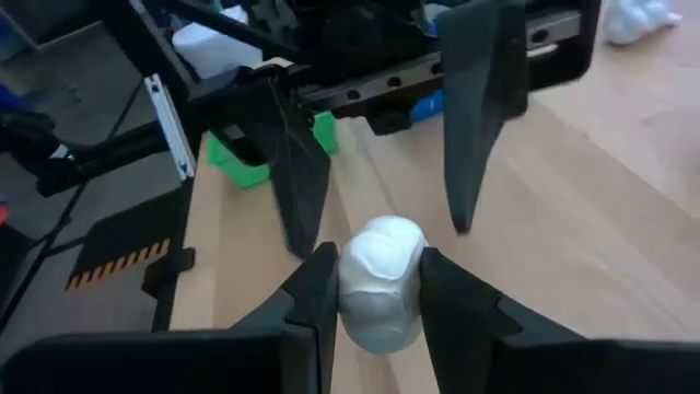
Say which is nearer to the lens: pixel (512,97) or pixel (622,139).
A) pixel (622,139) B) pixel (512,97)
Answer: B
Which of these is closer to the viewer: pixel (623,181) or pixel (30,317)?
A) pixel (623,181) B) pixel (30,317)
Answer: A
Tell me the distance between pixel (622,139) and pixel (378,72).
A) 270 millimetres B) 406 millimetres C) 179 millimetres D) 613 millimetres
Answer: A
Estimate depth: pixel (115,96).
A) 3290 millimetres B) 2263 millimetres
Answer: A
Give the depth of pixel (76,252) relative to the camera.
A) 1896 millimetres B) 943 millimetres C) 233 millimetres D) 469 millimetres
Answer: A
Distance, pixel (115,96) to pixel (512,97)?
A) 1968 millimetres B) 972 millimetres C) 8065 millimetres D) 3984 millimetres
Answer: D
Would you say pixel (378,72) lies more than 200 millimetres from where the camera is?
A) Yes B) No
Answer: B
